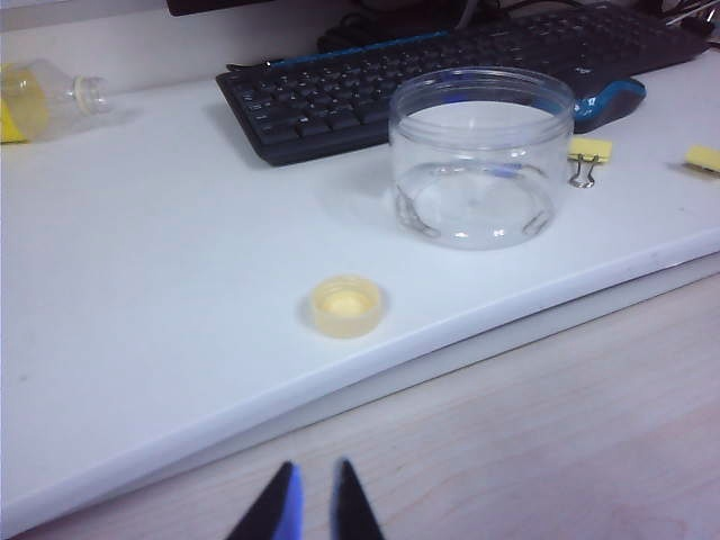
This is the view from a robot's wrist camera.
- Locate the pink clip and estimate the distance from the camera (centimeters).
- Not in the image.
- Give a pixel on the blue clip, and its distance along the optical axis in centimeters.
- Blue clip not visible.
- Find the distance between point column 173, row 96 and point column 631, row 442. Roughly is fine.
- About 48 cm.
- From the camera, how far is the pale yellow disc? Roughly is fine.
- About 24 cm.
